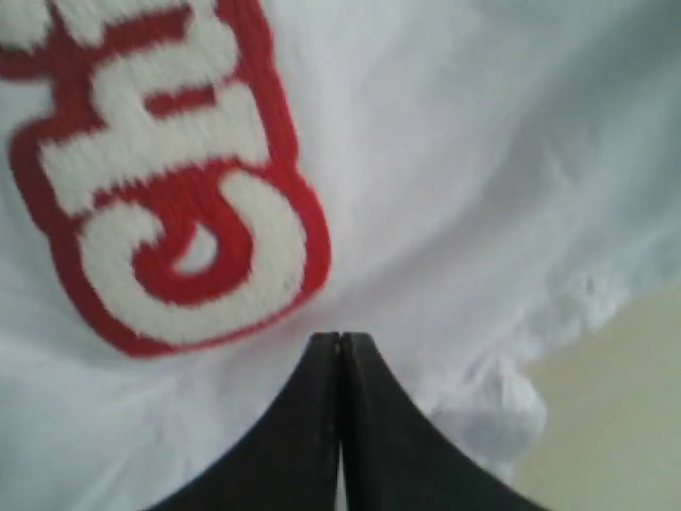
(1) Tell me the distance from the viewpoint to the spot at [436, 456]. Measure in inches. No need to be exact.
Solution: That's 3 inches.
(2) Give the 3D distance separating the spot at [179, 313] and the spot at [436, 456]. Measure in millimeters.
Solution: Around 150 millimeters, point to point.
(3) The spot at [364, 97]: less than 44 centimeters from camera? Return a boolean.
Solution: true
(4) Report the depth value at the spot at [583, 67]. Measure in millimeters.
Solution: It's 247 millimeters away.
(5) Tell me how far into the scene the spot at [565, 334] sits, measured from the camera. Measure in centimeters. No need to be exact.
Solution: Close to 25 centimeters.
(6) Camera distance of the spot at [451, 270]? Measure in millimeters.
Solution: That's 233 millimeters.
